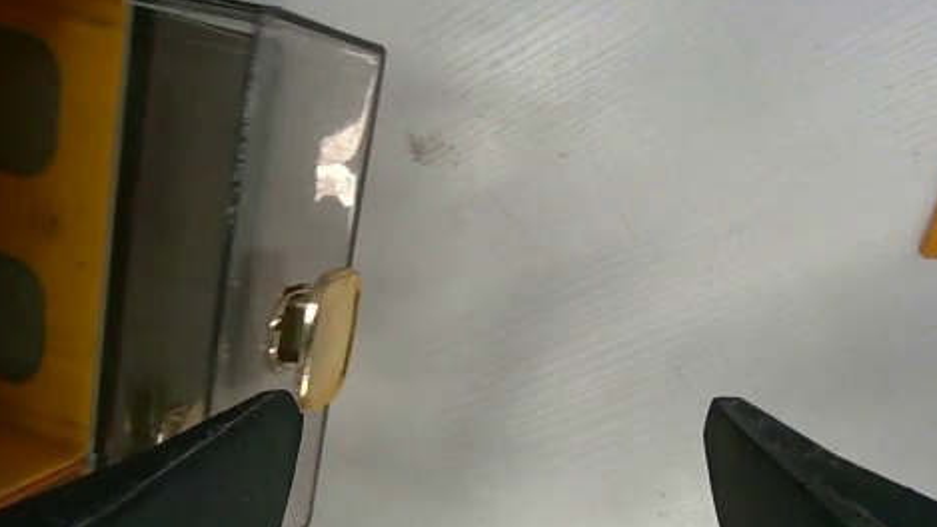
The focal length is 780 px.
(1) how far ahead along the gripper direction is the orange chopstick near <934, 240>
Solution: Approx. 118 millimetres
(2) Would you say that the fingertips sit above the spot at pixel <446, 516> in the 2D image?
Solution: Yes
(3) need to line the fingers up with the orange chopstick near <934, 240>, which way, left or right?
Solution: Right
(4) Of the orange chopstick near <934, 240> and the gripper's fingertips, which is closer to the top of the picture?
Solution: The orange chopstick near <934, 240>
